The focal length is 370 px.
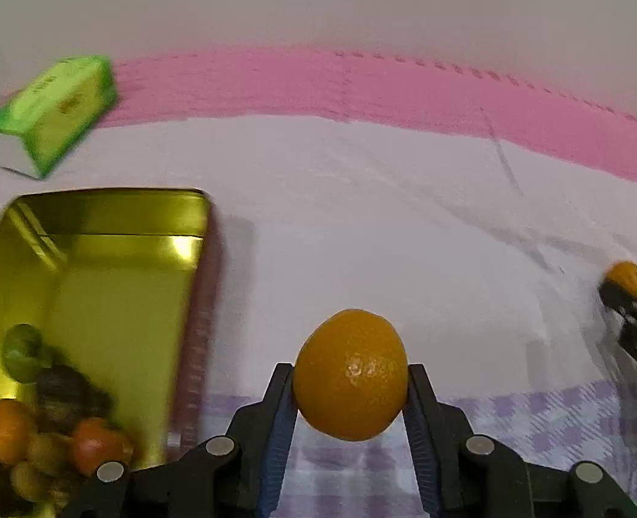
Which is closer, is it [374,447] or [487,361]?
[374,447]

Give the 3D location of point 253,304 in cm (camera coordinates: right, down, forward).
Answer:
(-3.9, 2.7, 22.2)

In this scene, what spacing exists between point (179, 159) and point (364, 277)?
18.7 centimetres

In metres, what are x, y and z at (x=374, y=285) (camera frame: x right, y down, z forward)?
(0.035, 0.017, 0.232)

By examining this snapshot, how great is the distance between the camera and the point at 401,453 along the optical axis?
173mm

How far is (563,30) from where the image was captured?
1.088 ft

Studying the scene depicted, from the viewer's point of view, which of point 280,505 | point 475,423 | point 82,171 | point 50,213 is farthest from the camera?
point 82,171

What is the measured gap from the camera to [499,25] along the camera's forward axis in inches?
13.80

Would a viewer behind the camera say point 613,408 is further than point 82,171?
No

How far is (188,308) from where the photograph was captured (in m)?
0.175

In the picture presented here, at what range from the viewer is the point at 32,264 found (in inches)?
9.16

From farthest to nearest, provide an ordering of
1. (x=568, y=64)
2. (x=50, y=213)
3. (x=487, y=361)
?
(x=568, y=64) → (x=50, y=213) → (x=487, y=361)

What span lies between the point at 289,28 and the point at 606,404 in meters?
0.479

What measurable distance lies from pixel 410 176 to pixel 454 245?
7.1 cm

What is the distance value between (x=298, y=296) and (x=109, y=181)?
0.203 m

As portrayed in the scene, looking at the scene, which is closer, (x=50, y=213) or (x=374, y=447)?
(x=374, y=447)

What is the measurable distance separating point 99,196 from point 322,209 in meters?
0.156

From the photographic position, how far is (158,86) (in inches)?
14.67

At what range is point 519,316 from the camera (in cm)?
21.9

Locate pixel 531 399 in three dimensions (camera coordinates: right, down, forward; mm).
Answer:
(127, 84, 187)

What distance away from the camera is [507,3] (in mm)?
325

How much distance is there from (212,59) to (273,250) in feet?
0.989

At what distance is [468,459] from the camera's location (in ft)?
0.220
